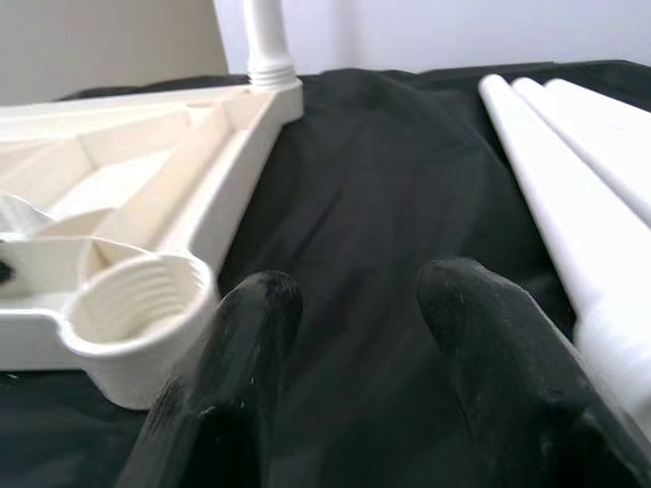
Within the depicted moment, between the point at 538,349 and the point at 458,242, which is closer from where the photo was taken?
the point at 538,349

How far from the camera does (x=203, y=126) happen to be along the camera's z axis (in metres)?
0.311

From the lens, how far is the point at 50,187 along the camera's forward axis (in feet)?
0.954

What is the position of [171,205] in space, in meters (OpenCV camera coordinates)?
(-0.089, -0.018, 0.237)

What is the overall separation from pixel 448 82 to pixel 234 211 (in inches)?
12.96

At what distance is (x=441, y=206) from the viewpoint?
234 mm

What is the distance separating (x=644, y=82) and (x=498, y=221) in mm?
324

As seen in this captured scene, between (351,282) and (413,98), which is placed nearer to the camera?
(351,282)

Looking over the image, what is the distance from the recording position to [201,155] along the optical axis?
0.959 feet

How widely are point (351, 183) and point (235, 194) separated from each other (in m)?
0.082

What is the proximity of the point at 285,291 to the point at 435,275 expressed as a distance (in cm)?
3.3

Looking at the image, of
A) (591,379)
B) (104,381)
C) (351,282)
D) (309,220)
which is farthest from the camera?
(309,220)

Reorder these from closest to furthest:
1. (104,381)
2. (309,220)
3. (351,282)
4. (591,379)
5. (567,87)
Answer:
1. (591,379)
2. (104,381)
3. (351,282)
4. (309,220)
5. (567,87)

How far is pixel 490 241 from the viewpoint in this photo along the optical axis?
7.90 inches

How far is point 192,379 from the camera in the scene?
6.2cm

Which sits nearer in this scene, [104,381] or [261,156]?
[104,381]

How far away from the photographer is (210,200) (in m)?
0.196

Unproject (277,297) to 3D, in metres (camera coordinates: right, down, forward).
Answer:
(-0.010, 0.012, 0.083)

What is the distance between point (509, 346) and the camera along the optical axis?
6.3 centimetres

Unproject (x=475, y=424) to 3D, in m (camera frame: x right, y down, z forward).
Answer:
(0.027, 0.033, 0.072)

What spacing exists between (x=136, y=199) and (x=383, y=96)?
283 mm

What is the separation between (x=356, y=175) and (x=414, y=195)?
52 mm

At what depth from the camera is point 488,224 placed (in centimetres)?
21.2
